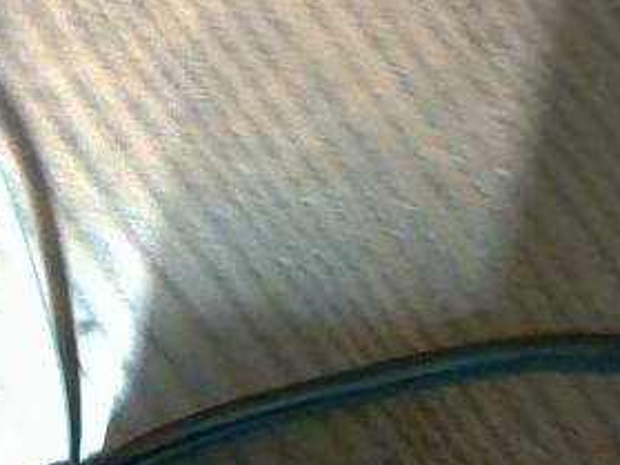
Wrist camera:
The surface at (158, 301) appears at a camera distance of 0.110 m.
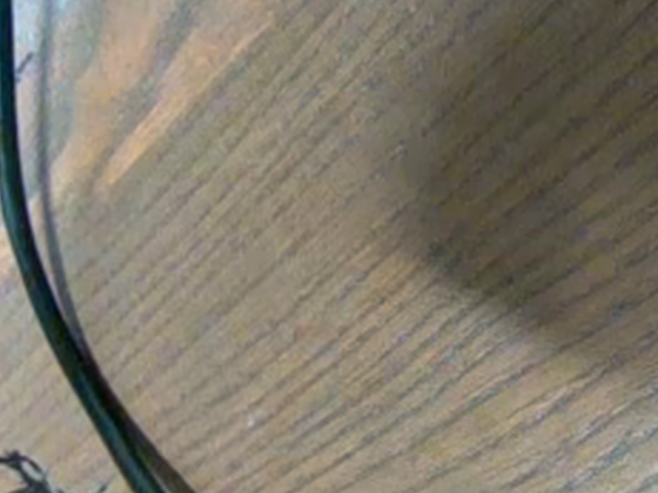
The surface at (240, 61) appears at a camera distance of 0.166 m.
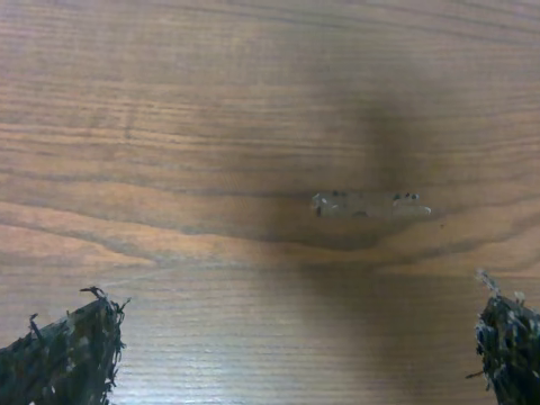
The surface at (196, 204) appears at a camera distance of 0.241 m.
